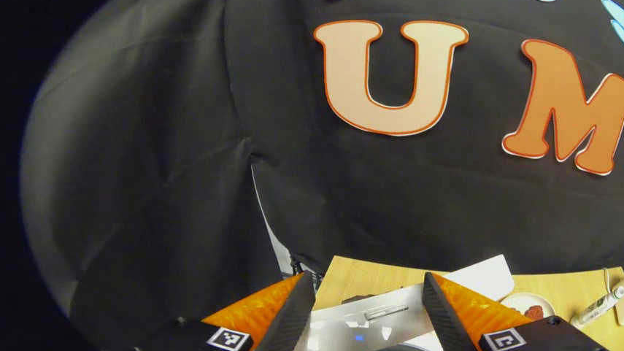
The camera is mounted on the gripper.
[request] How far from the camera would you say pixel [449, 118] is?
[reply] 404 mm or so.
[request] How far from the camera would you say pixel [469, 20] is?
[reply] 284 mm or so.
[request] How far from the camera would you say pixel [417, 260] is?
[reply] 618 mm or so.
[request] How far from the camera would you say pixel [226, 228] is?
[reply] 694 mm or so.
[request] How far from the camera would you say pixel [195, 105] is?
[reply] 567 mm or so.
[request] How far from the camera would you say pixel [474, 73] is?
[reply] 332 mm or so.
